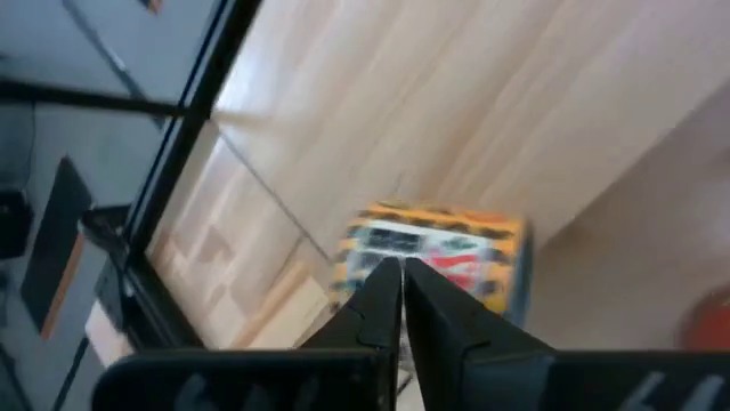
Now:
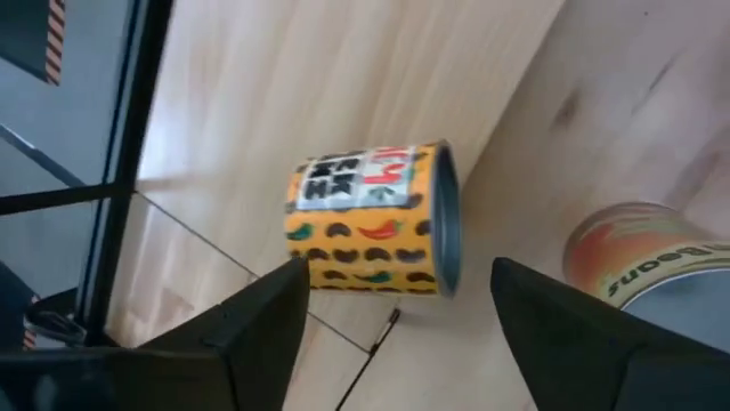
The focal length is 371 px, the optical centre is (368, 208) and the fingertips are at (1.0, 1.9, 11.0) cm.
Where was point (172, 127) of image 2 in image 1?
[262, 65]
